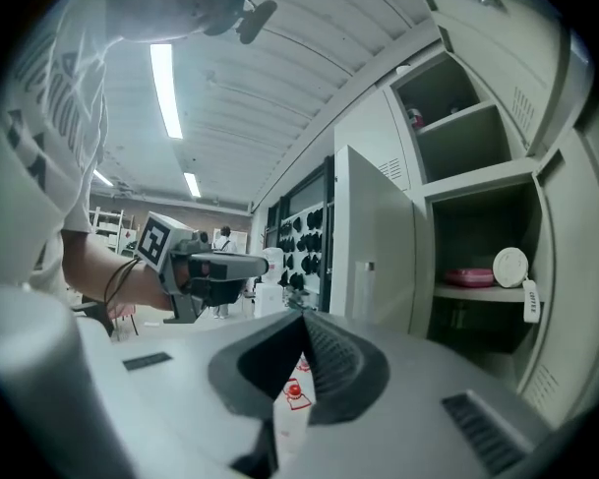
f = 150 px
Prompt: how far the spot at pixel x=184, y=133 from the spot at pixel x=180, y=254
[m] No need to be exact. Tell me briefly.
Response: I get 2.7 meters.

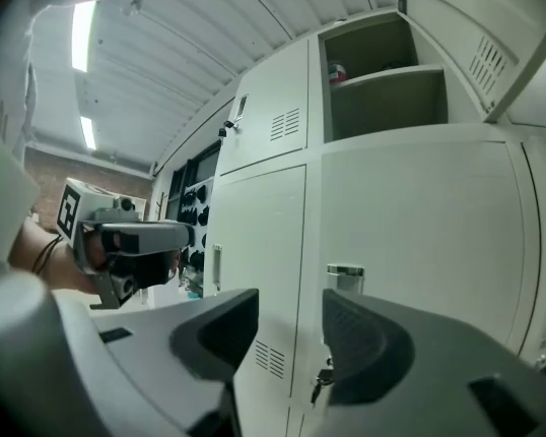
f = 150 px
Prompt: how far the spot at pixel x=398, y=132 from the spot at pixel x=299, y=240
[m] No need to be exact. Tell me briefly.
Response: I get 0.2 meters.

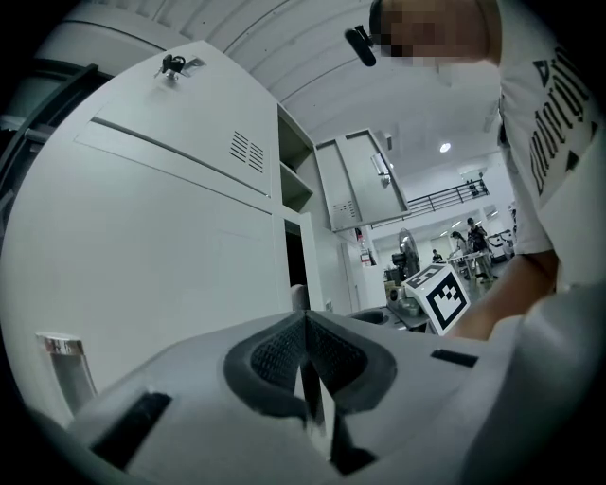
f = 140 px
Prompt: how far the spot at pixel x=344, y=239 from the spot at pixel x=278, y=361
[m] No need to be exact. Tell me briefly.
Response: I get 0.5 meters.

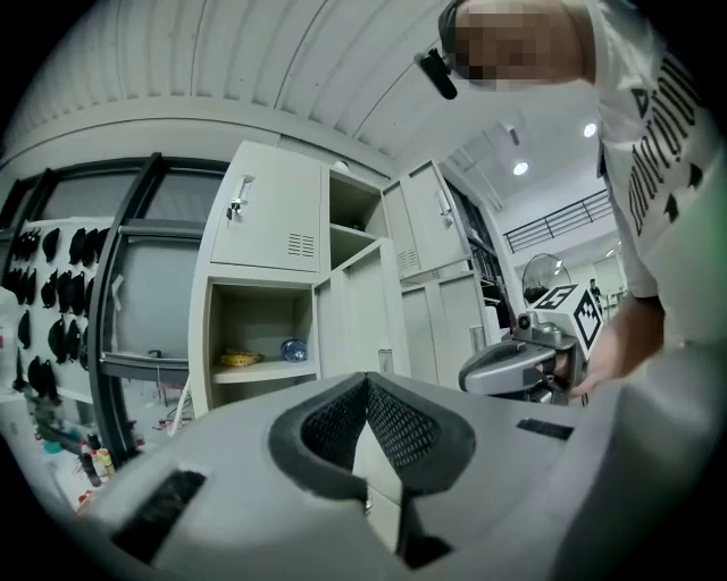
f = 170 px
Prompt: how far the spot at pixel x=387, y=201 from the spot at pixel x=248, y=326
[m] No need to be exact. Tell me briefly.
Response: I get 0.8 meters.

